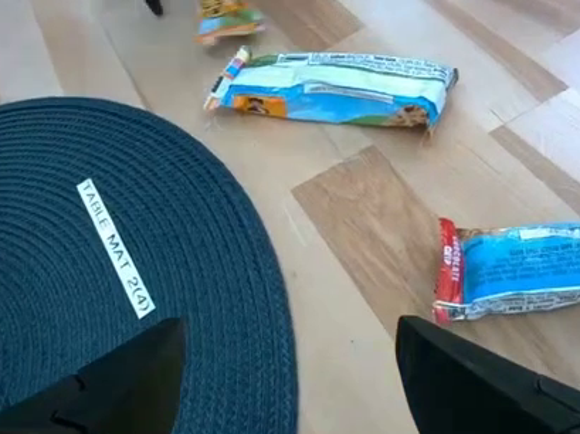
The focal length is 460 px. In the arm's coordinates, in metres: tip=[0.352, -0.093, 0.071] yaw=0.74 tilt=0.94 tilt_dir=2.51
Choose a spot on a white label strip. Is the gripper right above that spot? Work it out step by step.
White label strip: pixel (132, 284)
Where the gripper would land: (332, 414)
Error right in the picture ≈ -0.088 m
Error up in the picture ≈ 0.064 m
Picture right, in the arm's axes = (cos(yaw), sin(yaw)) = (cos(0.74), sin(0.74)) = (0.738, 0.674)
Picture up, in the arm's axes = (-sin(yaw), cos(yaw)) = (-0.674, 0.738)
Move = error right · picture right + error up · picture up = -0.088 · (0.738, 0.674) + 0.064 · (-0.674, 0.738) = (-0.108, -0.012) m
Target = tip + move = (0.352, -0.093) + (-0.108, -0.012) = (0.244, -0.105) m
Length of the move = √((-0.108)² + (-0.012)²) = 0.109 m
Lined up (within 0.02 m)? 0.109 ≥ 0.02, so no
